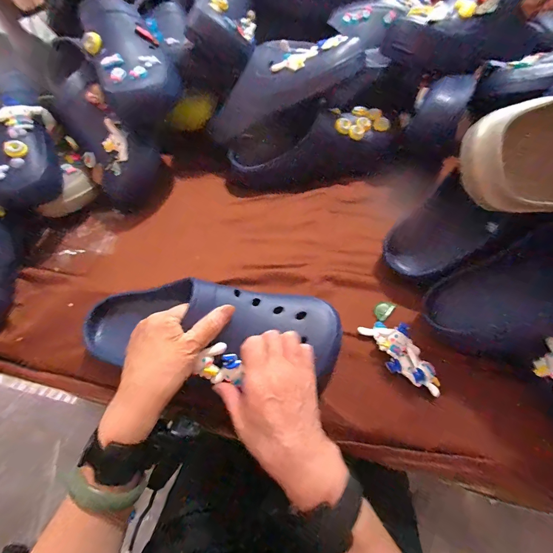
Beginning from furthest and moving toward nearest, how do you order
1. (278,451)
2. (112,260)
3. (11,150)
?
(112,260) > (11,150) > (278,451)

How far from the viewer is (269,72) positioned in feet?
1.53

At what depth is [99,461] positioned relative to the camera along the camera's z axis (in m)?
0.27

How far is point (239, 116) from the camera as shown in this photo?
1.633 ft

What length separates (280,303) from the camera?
360mm

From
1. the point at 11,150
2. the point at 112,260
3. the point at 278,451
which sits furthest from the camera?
the point at 112,260

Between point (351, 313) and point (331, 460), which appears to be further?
point (351, 313)

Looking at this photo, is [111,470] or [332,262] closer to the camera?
[111,470]

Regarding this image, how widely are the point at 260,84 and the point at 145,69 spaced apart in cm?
16.0

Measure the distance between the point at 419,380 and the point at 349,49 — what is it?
17.75 inches

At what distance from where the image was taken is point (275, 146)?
50.9 cm

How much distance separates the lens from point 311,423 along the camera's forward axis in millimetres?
280

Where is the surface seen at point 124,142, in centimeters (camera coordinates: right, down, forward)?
(-22.8, -20.1, 47.8)

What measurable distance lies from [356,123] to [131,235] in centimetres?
39.4

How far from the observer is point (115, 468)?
0.28 m

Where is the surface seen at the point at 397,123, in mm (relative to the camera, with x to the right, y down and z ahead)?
(185, -235, 490)

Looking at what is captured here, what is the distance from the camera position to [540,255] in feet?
1.11

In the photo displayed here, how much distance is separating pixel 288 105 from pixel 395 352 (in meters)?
0.39

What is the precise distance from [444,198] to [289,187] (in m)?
0.24

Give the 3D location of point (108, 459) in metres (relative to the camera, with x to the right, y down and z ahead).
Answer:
(-0.147, 0.160, 0.279)

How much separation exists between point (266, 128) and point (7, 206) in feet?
1.30

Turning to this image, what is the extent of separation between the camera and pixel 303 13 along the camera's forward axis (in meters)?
0.70

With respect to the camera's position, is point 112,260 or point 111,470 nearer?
point 111,470
